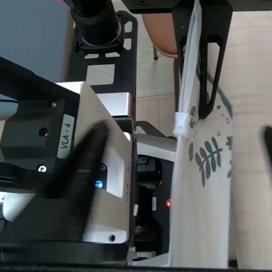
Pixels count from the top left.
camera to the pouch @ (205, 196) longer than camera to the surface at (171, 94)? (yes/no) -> No
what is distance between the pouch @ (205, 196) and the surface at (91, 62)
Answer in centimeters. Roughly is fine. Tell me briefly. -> The distance of the pouch @ (205, 196) from the surface at (91, 62) is about 47 centimeters.
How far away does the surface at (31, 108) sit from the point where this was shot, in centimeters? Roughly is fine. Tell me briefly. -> Measured from the camera, the surface at (31, 108) is 23 centimeters away.
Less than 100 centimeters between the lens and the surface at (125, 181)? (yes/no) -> Yes
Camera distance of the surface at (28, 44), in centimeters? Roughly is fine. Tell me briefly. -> In this image, the depth of the surface at (28, 44) is roughly 117 centimeters.
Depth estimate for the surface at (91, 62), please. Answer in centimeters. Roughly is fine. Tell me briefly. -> The surface at (91, 62) is at a depth of 56 centimeters.
